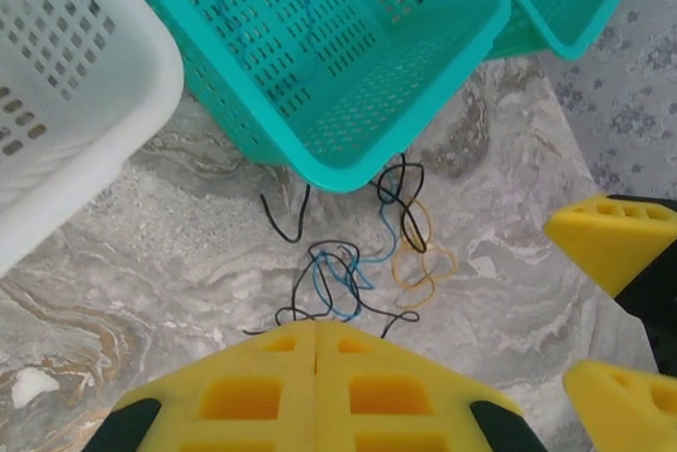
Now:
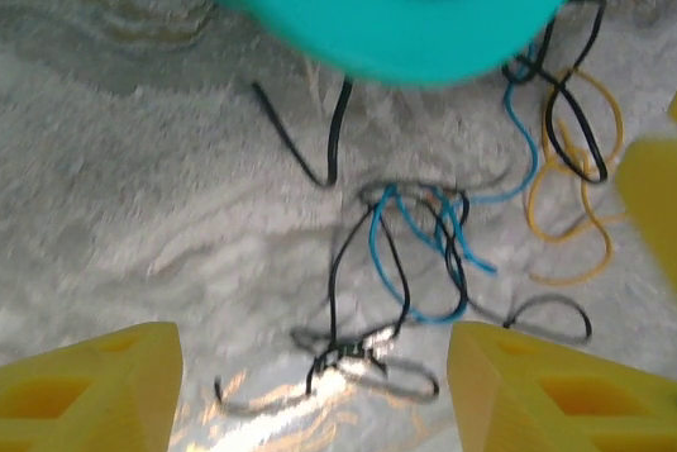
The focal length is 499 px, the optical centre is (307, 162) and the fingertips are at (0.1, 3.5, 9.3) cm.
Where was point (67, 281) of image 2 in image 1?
[170, 284]
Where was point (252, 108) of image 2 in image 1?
[257, 207]
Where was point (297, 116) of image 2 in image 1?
[278, 213]
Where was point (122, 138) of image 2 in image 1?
[199, 217]
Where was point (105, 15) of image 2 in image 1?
[195, 161]
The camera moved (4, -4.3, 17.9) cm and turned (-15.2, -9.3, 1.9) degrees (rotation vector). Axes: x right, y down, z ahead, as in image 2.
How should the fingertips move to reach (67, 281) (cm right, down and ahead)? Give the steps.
Same point in image 1: (170, 284)
Lens distortion: small
Without the rotation = (170, 284) rotated by (15.2, 9.3, -1.9) degrees = (259, 150)
Disparity in x = 259 - 67 = 192 px
Pixels from centre = 259 - 307 = -48 px
Depth = (focal length * move right - pixels from centre * move ahead) / disparity = (499 * 4 - (-48) * 17.9) / 192 = (1996 - (-859.2)) / 192 = 2855.2 / 192 = 14.9 cm
Right of the camera = (x - centre x) * depth / focal length = (67 - 307) * 14.9 / 499 = -7.2 cm
Down from the camera = (y - centre y) * depth / focal length = (281 - 162) * 14.9 / 499 = 3.6 cm
From the fingertips = (right, down, depth) - fingertips = (-7.2, 3.6, 14.9) - (0.1, 3.5, 9.3) = (-7.3, 0.1, 5.6) cm
Is that point where the fingertips would close? no
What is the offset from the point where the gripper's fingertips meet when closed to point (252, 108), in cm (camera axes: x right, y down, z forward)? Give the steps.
Same point in image 1: (257, 207)
Lens distortion: small
Without the rotation = (257, 207) rotated by (15.2, 9.3, -1.9) degrees = (338, 74)
Disparity in x = 338 - 252 = 86 px
Pixels from centre = 338 - 307 = 31 px
Depth = (focal length * move right - pixels from centre * move ahead) / disparity = (499 * 4 - 31 * 17.9) / 86 = (1996 - 554.9) / 86 = 1441.1 / 86 = 16.8 cm
Right of the camera = (x - centre x) * depth / focal length = (252 - 307) * 16.8 / 499 = -1.9 cm
Down from the camera = (y - centre y) * depth / focal length = (108 - 162) * 16.8 / 499 = -1.8 cm
From the fingertips = (right, down, depth) - fingertips = (-1.9, -1.8, 16.8) - (0.1, 3.5, 9.3) = (-2.0, -5.3, 7.5) cm
Is that point where the fingertips would close? no
